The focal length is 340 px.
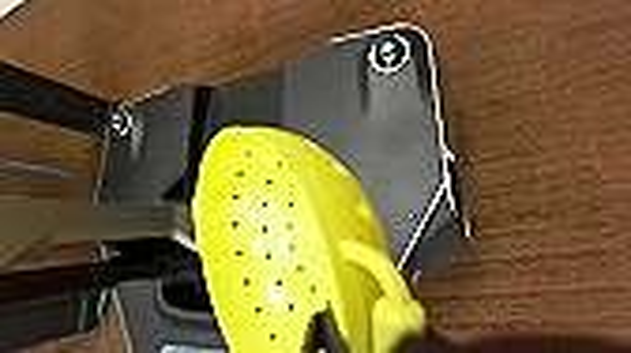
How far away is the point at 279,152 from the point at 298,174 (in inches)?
0.60

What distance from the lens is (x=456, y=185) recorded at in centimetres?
44.2

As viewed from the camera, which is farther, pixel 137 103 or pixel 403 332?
pixel 137 103

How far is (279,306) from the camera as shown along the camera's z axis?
0.655ft

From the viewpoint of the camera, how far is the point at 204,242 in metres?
0.208

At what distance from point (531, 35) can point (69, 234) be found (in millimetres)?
720

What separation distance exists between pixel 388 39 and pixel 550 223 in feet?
1.329

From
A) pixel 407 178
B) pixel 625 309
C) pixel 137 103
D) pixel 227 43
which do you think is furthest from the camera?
pixel 227 43

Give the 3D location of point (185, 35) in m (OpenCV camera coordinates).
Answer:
(-0.362, -0.397, 0.954)

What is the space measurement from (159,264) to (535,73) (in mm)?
657

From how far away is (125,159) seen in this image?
26.22 inches

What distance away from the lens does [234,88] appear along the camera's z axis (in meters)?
0.656

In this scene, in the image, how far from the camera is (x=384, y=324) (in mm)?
107

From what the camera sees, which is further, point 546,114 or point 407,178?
point 546,114

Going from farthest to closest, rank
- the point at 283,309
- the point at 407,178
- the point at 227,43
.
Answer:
the point at 227,43, the point at 407,178, the point at 283,309

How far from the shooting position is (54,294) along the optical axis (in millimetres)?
301

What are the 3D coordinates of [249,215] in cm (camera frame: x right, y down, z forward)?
(-4.0, 2.4, 20.9)

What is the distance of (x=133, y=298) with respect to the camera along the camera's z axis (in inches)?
22.90

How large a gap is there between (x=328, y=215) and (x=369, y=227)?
2.3 cm

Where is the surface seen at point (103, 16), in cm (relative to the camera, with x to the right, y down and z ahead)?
(-68.7, -52.0, 110.0)

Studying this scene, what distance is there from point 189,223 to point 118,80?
871 millimetres

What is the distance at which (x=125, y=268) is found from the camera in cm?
36.2
